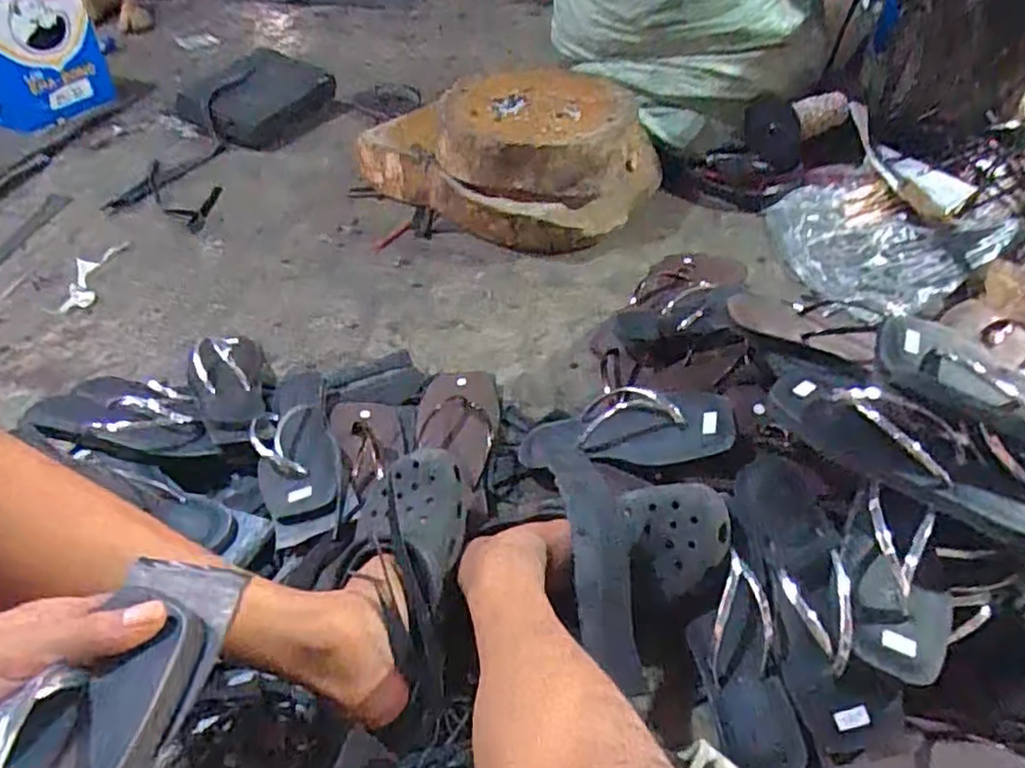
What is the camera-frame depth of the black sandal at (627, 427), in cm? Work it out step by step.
Opposite edges: (521, 439), (737, 436)
Actual span parallel to the image plane ≈ 22.9 cm
Apparent span = √((737 - 521)² + (439 - 436)²) = 216 px
Focal length ≈ 690 px
Depth = focal length · actual span / apparent span = 690 · 22.9 / 216 = 73.2 cm
